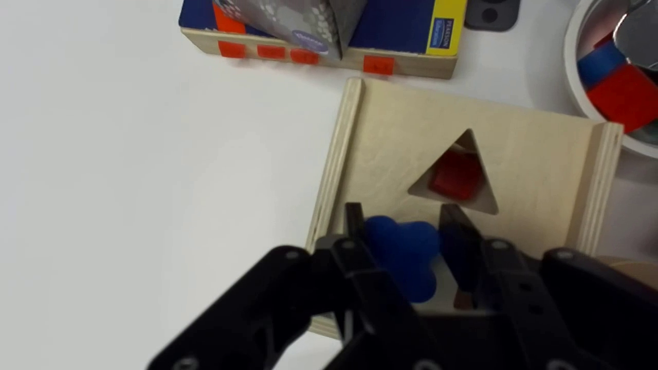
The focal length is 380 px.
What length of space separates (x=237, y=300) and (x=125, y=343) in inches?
14.28

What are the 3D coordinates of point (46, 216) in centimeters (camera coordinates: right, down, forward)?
(-30.6, 3.2, 40.7)

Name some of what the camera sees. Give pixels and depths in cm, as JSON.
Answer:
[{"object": "blue block", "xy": [406, 252], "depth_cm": 16.4}, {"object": "shape box", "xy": [536, 154], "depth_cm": 20.2}]

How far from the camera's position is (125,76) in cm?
39.8

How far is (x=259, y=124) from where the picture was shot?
14.48 inches

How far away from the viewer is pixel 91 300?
1.286ft

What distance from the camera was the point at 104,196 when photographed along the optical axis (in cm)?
39.5

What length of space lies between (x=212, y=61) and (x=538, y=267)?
353 mm

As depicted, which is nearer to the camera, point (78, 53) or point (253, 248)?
point (253, 248)

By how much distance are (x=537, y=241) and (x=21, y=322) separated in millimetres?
501

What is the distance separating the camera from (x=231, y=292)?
0.101m

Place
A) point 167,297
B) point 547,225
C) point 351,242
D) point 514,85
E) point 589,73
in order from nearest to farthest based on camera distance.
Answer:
point 351,242 < point 547,225 < point 589,73 < point 514,85 < point 167,297

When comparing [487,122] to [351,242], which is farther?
[487,122]

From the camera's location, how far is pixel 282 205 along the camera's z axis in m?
0.360

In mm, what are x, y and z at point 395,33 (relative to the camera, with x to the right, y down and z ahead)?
(53, -126, 309)

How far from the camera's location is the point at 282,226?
35.9cm

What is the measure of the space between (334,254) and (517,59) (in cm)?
29.6

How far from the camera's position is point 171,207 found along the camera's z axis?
1.248ft
